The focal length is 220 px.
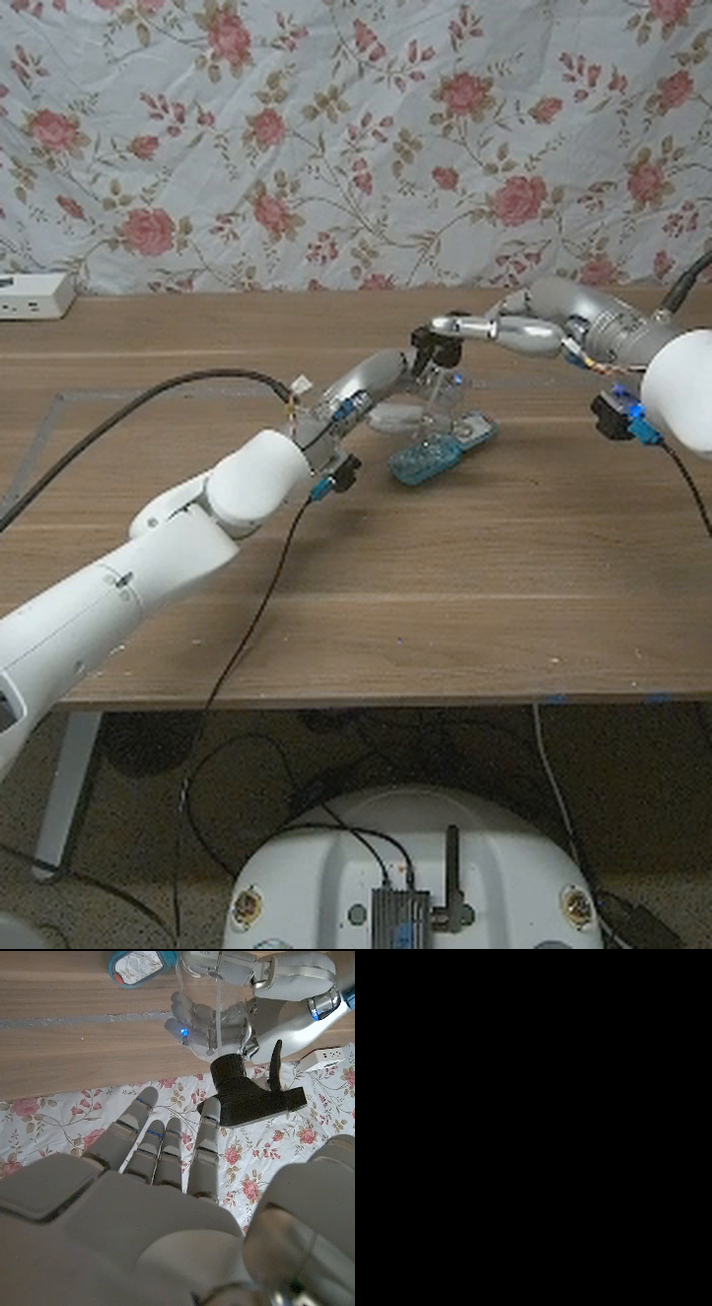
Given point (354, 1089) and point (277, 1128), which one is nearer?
point (277, 1128)

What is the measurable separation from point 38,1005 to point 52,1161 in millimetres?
343

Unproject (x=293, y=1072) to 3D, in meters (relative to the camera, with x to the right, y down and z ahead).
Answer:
(0.438, -0.193, 0.808)

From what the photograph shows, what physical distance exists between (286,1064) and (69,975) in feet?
2.465

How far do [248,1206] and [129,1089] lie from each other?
49.3 cm

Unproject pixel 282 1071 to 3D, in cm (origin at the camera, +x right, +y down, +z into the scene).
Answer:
(39.1, -19.3, 79.7)

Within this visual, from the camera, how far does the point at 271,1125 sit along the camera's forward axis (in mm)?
740

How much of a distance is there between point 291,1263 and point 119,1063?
527 mm

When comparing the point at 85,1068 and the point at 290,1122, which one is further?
the point at 290,1122

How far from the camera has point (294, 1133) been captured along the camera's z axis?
75.5 cm

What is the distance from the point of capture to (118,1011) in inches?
14.63

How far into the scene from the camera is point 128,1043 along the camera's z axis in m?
0.457

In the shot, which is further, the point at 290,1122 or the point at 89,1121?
the point at 290,1122

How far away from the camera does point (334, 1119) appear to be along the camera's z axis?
2.704 ft

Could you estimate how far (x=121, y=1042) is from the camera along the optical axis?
0.448 m

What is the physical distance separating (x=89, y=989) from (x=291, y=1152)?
71.7cm

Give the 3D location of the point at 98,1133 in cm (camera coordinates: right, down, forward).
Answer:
(-21.3, 1.5, 60.6)

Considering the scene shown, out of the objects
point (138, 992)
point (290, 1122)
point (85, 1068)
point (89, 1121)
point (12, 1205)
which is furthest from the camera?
point (290, 1122)

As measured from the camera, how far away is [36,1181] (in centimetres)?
6.3

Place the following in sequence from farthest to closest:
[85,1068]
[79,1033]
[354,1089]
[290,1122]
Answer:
1. [354,1089]
2. [290,1122]
3. [85,1068]
4. [79,1033]

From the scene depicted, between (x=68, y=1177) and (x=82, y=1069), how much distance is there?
0.497 m

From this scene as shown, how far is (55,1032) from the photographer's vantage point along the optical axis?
1.250 ft

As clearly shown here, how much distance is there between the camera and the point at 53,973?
0.288 metres
